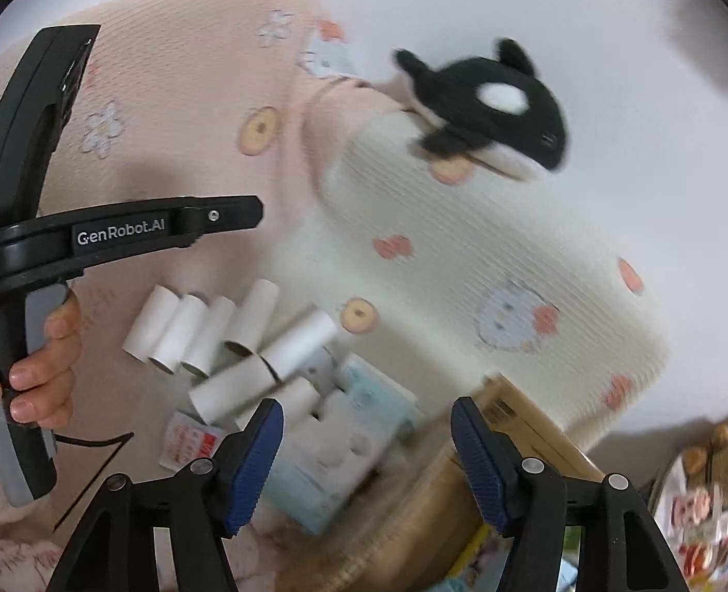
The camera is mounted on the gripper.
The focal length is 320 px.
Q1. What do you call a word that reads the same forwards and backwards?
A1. A palindrome

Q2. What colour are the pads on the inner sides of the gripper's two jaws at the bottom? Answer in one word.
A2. Blue

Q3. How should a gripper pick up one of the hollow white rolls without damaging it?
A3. Close the jaws gently around its sides, since squeezing hard could crush it.

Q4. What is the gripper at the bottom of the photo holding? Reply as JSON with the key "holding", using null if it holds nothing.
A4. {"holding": null}

Q5. How far away from the viewer does the spot at (x=171, y=417) sit? (in mm)
A5. Approximately 326 millimeters

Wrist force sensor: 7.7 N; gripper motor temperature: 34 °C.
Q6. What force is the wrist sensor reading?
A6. The wrist force sensor reads 7.7 N.

